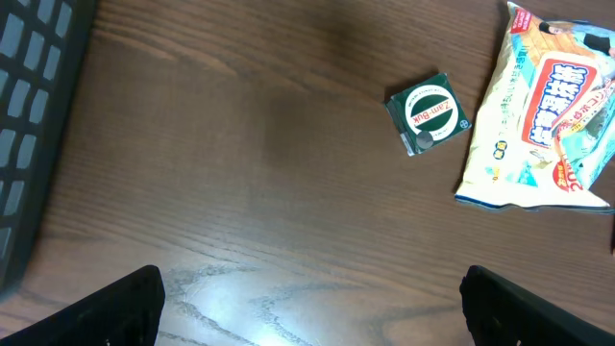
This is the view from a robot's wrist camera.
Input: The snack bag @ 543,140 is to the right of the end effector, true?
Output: yep
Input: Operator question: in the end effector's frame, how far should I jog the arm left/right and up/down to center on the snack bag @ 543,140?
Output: Go 224 mm right and 29 mm down.
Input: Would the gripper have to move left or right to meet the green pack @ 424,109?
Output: For the green pack @ 424,109, it's right.
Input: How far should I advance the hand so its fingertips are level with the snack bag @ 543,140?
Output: Around 209 mm forward.
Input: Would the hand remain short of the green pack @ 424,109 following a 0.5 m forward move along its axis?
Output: nope
